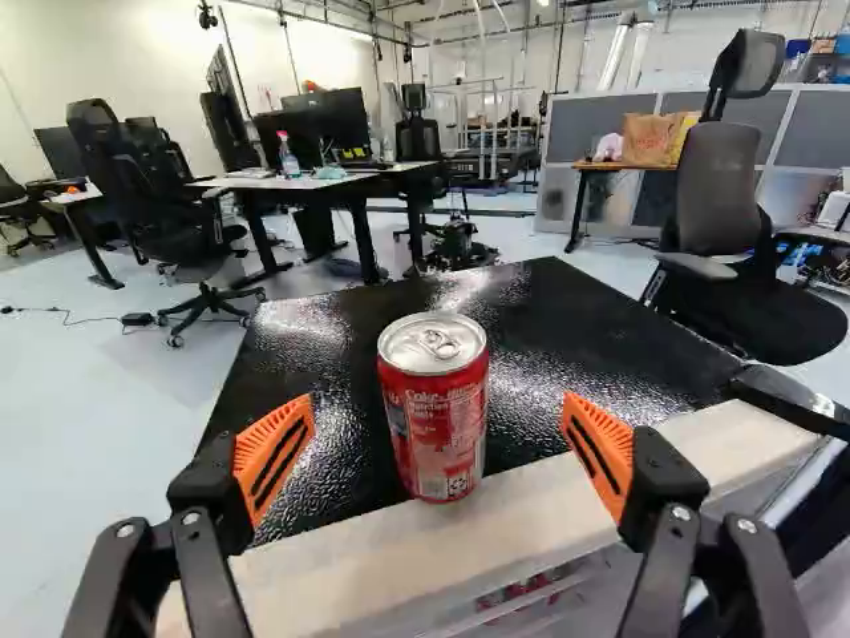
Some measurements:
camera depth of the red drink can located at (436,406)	0.148 m
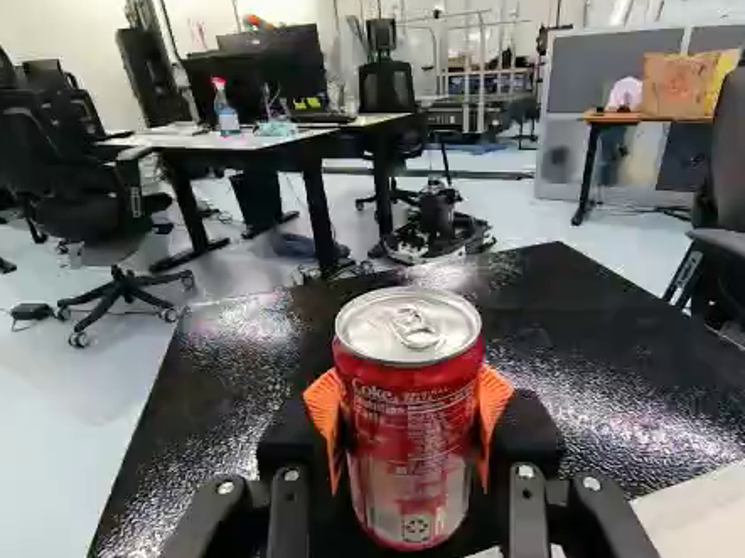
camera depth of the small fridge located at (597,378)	0.304 m
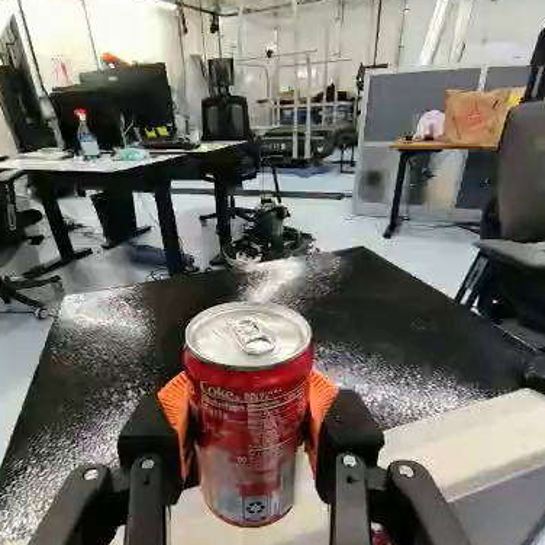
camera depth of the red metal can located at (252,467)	0.157 m
